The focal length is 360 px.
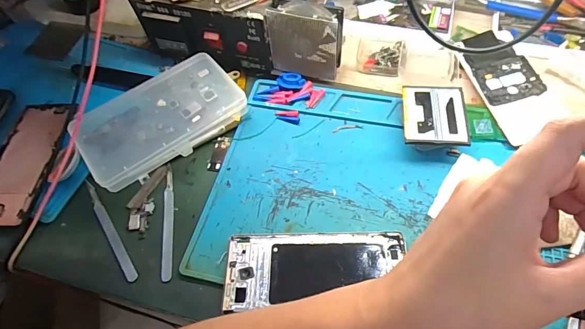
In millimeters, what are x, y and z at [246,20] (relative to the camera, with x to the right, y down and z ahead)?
(-48, -152, 389)

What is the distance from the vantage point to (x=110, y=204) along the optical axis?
1.242ft

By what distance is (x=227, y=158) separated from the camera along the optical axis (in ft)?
1.30

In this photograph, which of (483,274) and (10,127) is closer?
(483,274)

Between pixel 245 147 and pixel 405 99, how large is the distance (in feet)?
0.60

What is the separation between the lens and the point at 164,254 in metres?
0.34

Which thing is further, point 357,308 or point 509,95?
point 509,95

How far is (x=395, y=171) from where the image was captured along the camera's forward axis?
1.207 ft

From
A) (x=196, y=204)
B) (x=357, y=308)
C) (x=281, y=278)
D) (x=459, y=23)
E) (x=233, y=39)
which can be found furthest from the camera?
(x=459, y=23)

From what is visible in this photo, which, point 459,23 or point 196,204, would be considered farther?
point 459,23

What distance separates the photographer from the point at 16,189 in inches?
15.69

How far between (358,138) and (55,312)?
0.92 metres

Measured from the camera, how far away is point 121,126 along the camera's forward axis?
1.338 ft

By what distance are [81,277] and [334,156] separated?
0.908ft

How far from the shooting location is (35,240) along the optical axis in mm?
368

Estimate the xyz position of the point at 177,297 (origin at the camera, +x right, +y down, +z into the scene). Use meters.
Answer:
(-0.105, 0.122, 0.329)

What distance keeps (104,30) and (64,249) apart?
1.007 feet

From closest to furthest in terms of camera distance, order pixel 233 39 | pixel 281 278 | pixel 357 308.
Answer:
pixel 357 308, pixel 281 278, pixel 233 39

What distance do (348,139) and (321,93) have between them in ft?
0.23

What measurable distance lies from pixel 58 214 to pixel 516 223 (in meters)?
0.41

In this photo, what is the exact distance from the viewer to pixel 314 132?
0.40 metres

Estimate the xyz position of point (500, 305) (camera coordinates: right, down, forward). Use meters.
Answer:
(0.092, 0.062, 0.149)

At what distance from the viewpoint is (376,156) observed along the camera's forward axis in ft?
1.25
